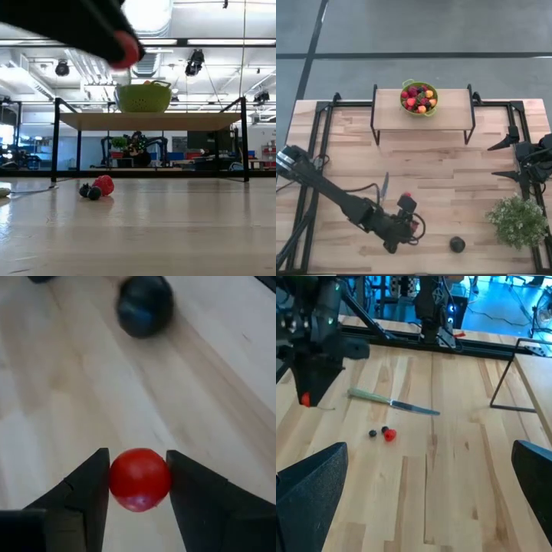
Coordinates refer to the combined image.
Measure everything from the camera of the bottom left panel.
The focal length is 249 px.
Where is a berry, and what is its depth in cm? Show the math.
Location: (138, 479)
Endpoints: (117, 456), (161, 501)
Size in pixels = √((161 − 117)² + (501 − 456)²) = 63 px
True size ≈ 2.3 cm
Depth = focal length × true size / size in pixels = 249 × 2.3 / 63 = 9.1 cm
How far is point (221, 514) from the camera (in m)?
0.06
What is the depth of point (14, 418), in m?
0.29
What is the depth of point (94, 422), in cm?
24.5
